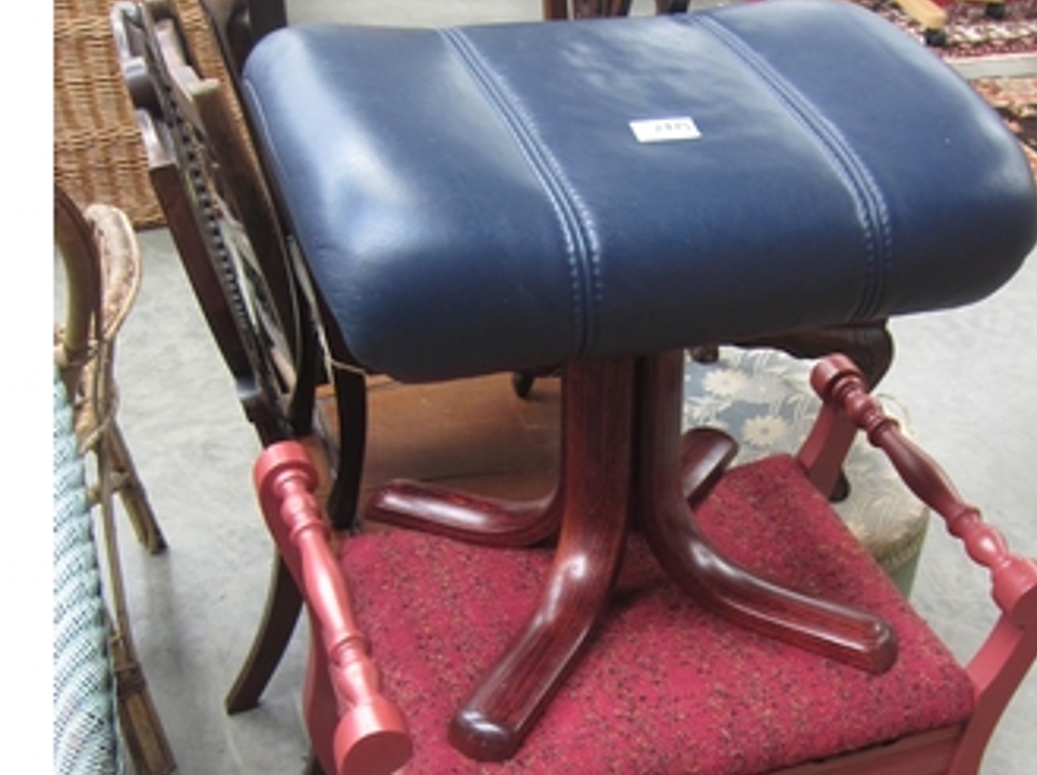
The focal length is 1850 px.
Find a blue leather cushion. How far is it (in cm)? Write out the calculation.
Location: (613, 215)
Edges: (278, 184), (1029, 177)
Size in the image = √((1029 - 278)² + (184 - 177)²) = 751 px
True size ≈ 45.6 cm
Depth = focal length · true size / size in the image = 1850 · 45.6 / 751 = 112.3 cm
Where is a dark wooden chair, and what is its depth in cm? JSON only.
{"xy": [304, 360], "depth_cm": 147.9}
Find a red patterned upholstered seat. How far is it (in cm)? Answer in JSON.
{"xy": [641, 716], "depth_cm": 130.2}
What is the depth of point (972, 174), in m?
1.149
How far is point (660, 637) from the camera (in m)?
1.362
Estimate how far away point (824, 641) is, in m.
1.349
